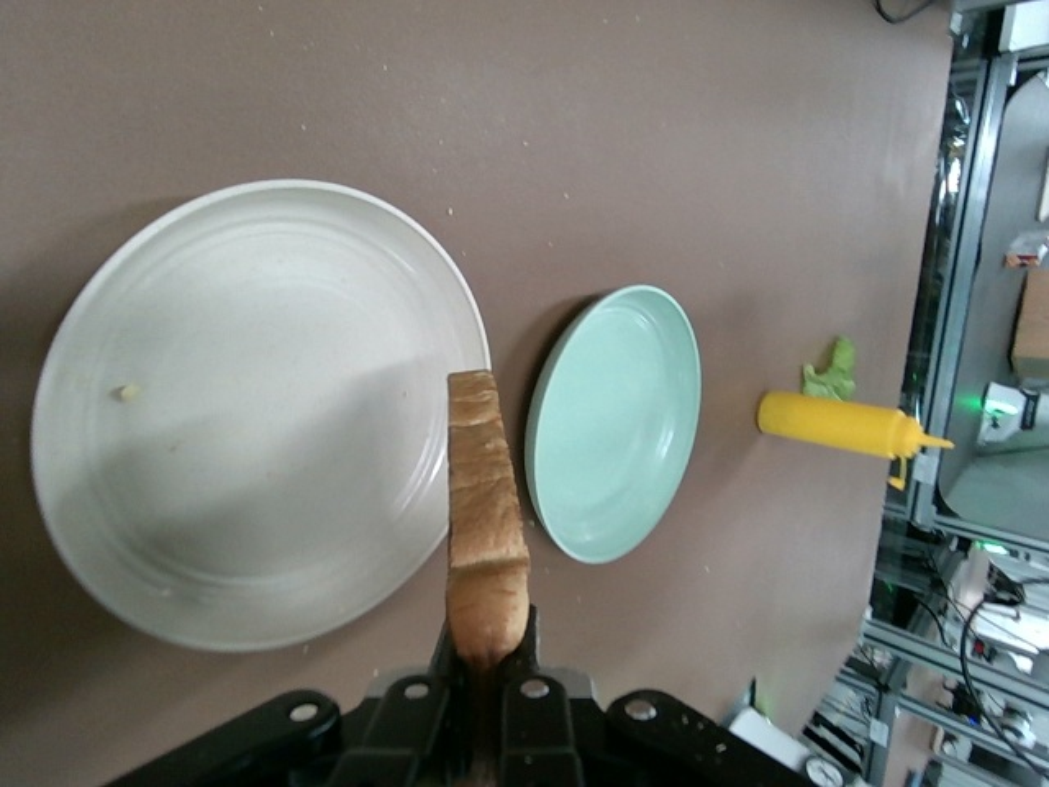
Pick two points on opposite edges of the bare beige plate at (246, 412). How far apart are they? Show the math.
Physical size ≈ 19.3 cm
Edges: (191, 646), (315, 182)
Size in the image = √((315 - 191)² + (646 - 182)²) = 480 px
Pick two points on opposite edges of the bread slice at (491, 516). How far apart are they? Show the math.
Physical size ≈ 1.7 cm
Edges: (449, 516), (522, 516)
Size in the image = 522 - 449 = 73 px
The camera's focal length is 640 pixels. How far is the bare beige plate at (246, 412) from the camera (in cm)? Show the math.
Depth = focal length × physical size / size in the image = 640 × 19.3 / 480 = 25.7 cm
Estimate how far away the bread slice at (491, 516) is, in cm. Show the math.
Depth = focal length × physical size / size in the image = 640 × 1.7 / 73 = 14.9 cm
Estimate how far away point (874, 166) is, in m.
0.878
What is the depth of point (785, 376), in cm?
76.1
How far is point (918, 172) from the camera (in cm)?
106.2
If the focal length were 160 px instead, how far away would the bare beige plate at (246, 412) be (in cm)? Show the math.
Depth = focal length × physical size / size in the image = 160 × 19.3 / 480 = 6.4 cm
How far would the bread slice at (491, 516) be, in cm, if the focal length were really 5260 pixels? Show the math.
Depth = focal length × physical size / size in the image = 5260 × 1.7 / 73 = 122.5 cm
